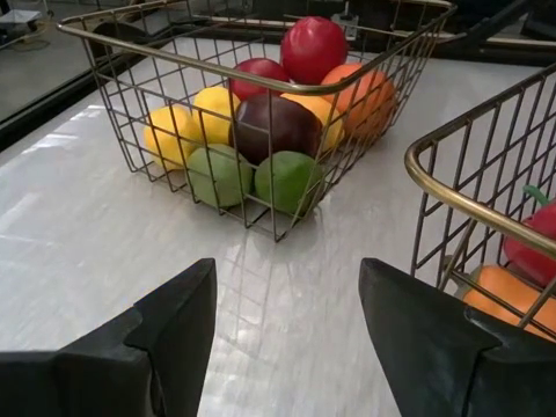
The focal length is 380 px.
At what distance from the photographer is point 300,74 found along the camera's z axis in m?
0.398

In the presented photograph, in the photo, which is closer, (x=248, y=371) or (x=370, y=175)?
(x=248, y=371)

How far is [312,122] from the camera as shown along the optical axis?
29.7 cm

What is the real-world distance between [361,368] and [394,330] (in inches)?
5.31

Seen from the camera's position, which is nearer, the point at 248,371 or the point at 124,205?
the point at 248,371

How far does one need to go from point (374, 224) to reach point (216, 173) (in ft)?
0.426

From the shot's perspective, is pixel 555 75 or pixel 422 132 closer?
pixel 422 132

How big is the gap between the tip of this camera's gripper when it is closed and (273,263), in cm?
15.2

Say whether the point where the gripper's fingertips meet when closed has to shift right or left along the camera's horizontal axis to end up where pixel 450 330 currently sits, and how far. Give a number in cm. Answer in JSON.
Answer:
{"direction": "right", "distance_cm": 2.7}

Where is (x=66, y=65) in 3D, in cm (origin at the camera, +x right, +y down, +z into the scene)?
(-172.8, -116.9, 294.6)

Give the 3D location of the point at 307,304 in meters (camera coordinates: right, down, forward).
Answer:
(0.018, 0.060, 0.236)

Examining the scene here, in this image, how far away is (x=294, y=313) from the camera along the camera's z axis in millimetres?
230

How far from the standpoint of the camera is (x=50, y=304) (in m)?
0.222

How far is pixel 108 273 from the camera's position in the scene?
0.801 feet

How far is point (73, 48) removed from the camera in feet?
10.898

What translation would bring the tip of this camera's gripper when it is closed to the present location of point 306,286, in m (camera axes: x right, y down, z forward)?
(0.015, 0.031, 0.136)

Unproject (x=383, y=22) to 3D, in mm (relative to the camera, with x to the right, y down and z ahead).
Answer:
(175, -310, 637)

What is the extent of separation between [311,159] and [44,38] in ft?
13.997

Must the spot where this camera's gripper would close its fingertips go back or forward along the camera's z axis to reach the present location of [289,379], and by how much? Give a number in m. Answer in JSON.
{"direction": "forward", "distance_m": 0.088}

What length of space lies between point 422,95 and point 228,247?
375 millimetres

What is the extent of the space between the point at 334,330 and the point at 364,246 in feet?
0.257

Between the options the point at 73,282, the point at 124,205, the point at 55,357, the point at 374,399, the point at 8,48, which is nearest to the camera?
the point at 55,357

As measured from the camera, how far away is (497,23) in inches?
23.94

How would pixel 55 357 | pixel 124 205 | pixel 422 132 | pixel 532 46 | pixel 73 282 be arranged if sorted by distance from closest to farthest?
pixel 55 357
pixel 73 282
pixel 124 205
pixel 422 132
pixel 532 46

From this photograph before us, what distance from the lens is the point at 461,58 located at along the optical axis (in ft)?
2.108

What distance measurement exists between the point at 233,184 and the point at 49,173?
18.5 centimetres

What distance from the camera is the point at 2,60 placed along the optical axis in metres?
2.972
